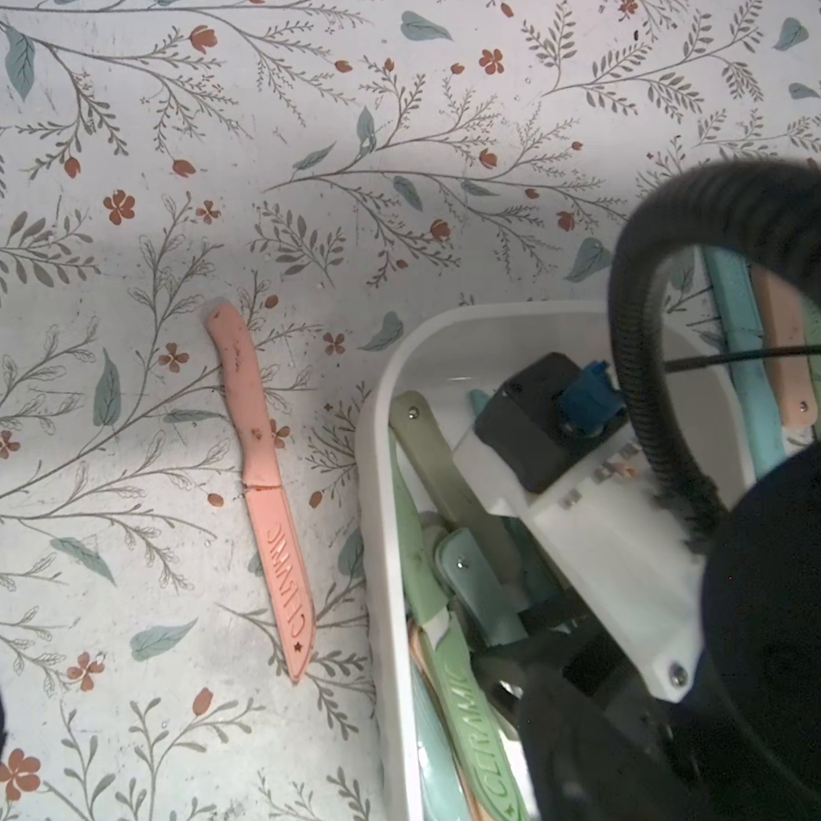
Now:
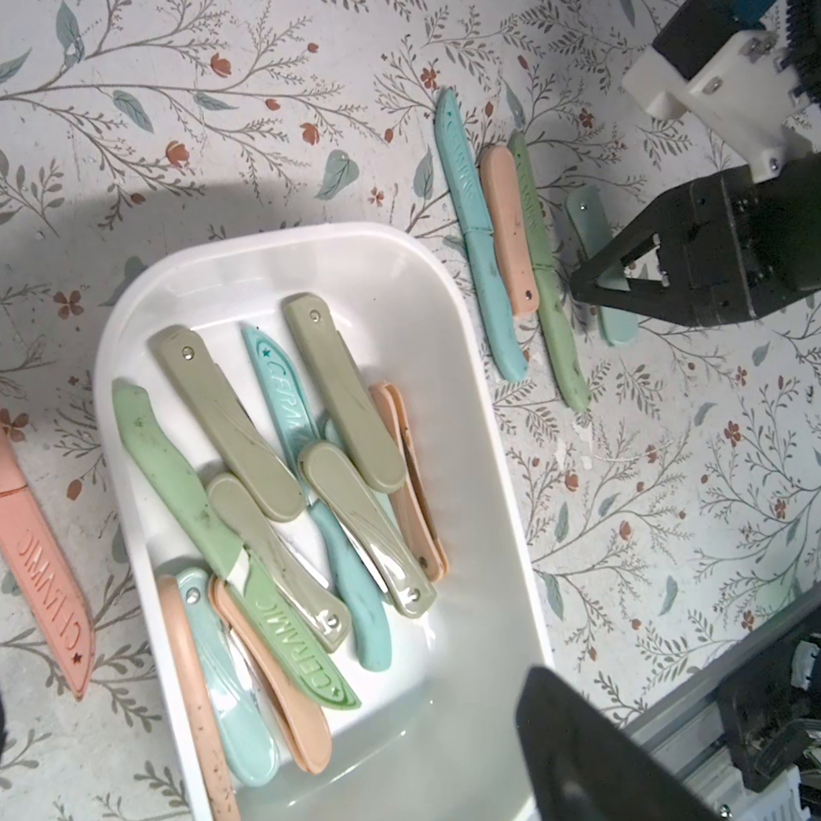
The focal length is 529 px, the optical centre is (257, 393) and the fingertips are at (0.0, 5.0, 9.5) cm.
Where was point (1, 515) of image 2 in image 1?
[260, 505]
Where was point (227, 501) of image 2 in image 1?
[442, 550]
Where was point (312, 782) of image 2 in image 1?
out of view
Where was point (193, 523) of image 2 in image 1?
[408, 560]
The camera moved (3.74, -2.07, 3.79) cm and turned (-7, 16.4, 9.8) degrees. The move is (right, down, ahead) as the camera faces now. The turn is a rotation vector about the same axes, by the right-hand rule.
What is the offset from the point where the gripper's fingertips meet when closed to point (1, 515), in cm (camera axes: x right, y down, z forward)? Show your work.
Match in image 1: (260, 505)
Lens distortion: small
Corrected for the turn = (260, 505) rotated by (7, -16.4, -9.8) degrees = (121, 452)
Parallax in x = 121 - 1 = 120 px
Pixels from centre = 121 - 257 = -136 px
Depth = (focal length × move right - pixels from centre × move ahead) / parallax = (529 × 3.74 - (-136) × 3.79) / 120 = (1978.46 - (-515.44)) / 120 = 2493.9 / 120 = 20.8 cm
Right of the camera ≈ -10.1 cm
Down from the camera ≈ 4.5 cm
Offset = (right, down, depth) - fingertips = (-10.1, 4.5, 20.8) - (0.0, 5.0, 9.5) = (-10.1, -0.5, 11.3) cm
Would closing now pinch that exact spot? no
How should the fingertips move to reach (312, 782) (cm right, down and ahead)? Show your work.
Match in image 1: out of view, so can't triangulate
Depth by eye ≈ 24.7 cm
Right of the camera ≈ 2.6 cm
Down from the camera ≈ 17.0 cm
Offset = (right, down, depth) - fingertips = (2.6, 17.0, 24.7) - (0.0, 5.0, 9.5) = (2.6, 12.0, 15.2) cm
Would closing now pinch that exact spot? no
